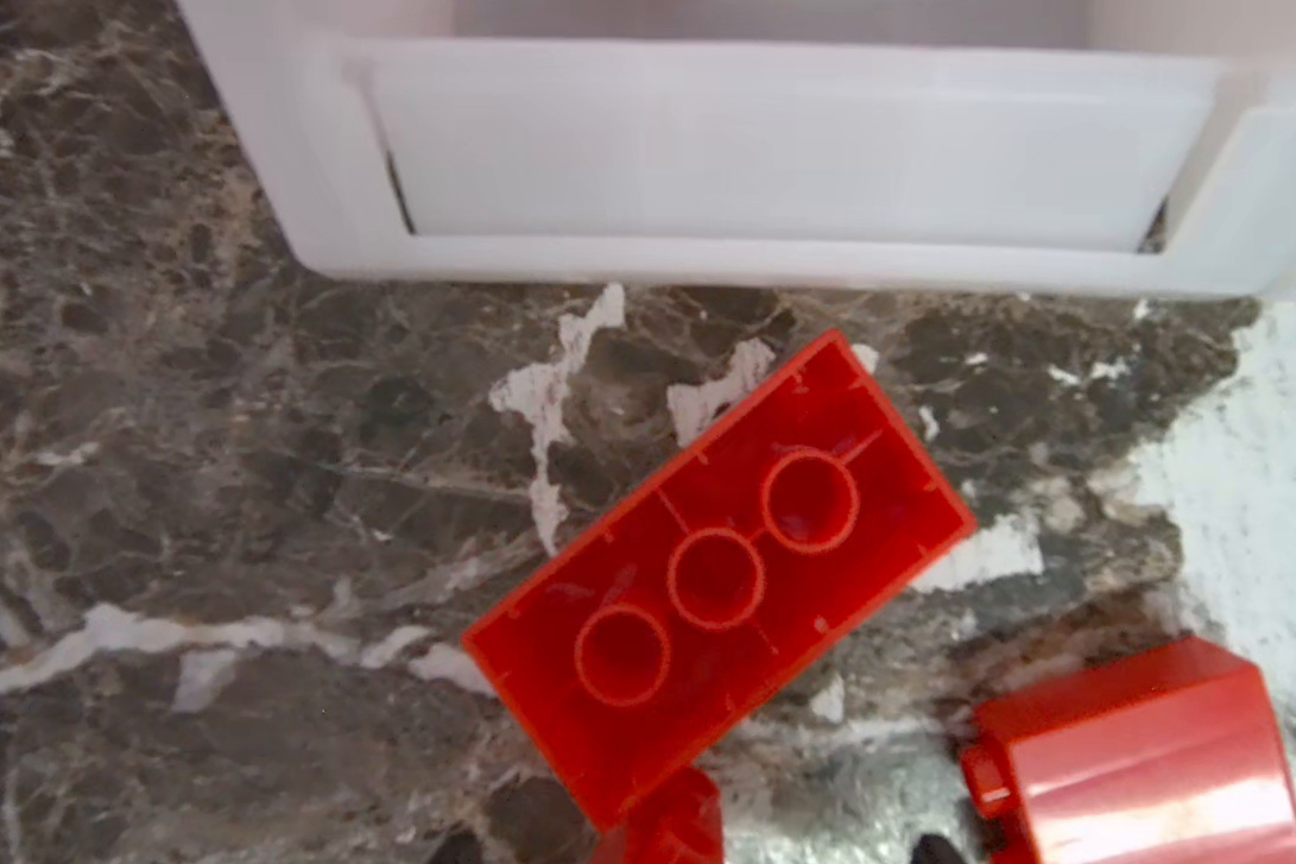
Prompt: Sweeping your eyes left to right across the picture, which one do you see second, the red lego located at (796, 517) or the small red square plastic brick located at (1129, 769)?
Response: the small red square plastic brick

Prompt: When handing tools across in bottom-to-top image order, which of the red lego located at (796, 517) or the small red square plastic brick located at (1129, 769) passes over first?
Response: the small red square plastic brick

Prompt: Which side of the small red square plastic brick located at (1129, 769), right or left, should a spoon go if it must sit between the small red square plastic brick located at (1129, 769) and the red lego located at (796, 517) in the picture?
Response: left

